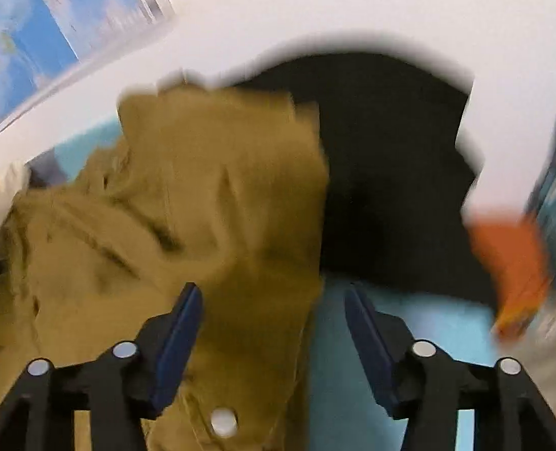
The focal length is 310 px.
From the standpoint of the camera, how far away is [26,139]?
0.47m

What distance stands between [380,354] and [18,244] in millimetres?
448

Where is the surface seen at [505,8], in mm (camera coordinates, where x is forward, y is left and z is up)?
(275, -329, 305)

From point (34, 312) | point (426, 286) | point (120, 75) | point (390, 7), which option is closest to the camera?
point (426, 286)

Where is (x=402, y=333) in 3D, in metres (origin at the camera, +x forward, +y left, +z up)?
(0.086, -0.038, -0.033)

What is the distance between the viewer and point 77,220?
28.3 cm

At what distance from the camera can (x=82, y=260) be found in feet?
0.84

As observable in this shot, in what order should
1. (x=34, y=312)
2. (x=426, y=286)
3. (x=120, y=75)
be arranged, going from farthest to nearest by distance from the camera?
1. (x=120, y=75)
2. (x=34, y=312)
3. (x=426, y=286)

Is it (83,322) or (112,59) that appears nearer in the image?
(83,322)

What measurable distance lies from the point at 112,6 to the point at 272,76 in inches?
9.99

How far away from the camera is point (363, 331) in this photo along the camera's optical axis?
0.317ft

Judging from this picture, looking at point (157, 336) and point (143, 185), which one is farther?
point (143, 185)

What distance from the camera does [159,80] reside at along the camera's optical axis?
40.8cm

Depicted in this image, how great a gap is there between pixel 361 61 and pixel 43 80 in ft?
1.67

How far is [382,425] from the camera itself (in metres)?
0.16

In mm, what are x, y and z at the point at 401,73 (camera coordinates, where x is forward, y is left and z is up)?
(337, -155, 188)

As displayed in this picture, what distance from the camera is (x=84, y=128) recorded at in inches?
18.38

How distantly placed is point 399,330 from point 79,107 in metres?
0.56

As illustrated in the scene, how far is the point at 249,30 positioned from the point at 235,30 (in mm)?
20

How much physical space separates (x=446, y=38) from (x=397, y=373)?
448 millimetres

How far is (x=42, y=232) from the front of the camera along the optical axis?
30.1 centimetres

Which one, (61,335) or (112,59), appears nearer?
(61,335)

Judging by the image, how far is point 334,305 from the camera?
212mm
